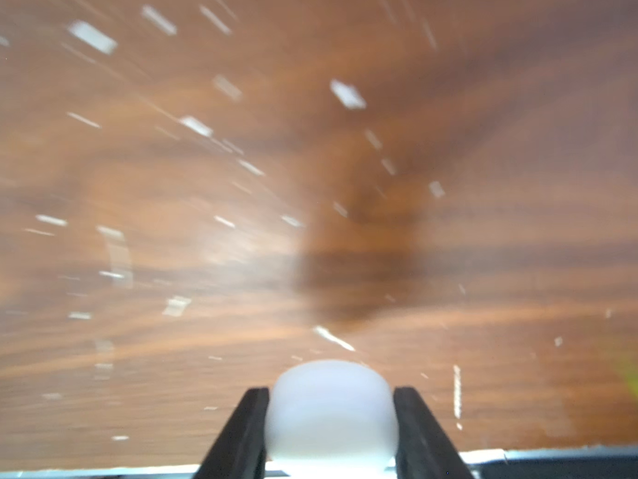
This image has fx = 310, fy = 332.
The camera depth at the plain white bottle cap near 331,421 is 80 mm.
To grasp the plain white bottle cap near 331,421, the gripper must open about 35 mm.
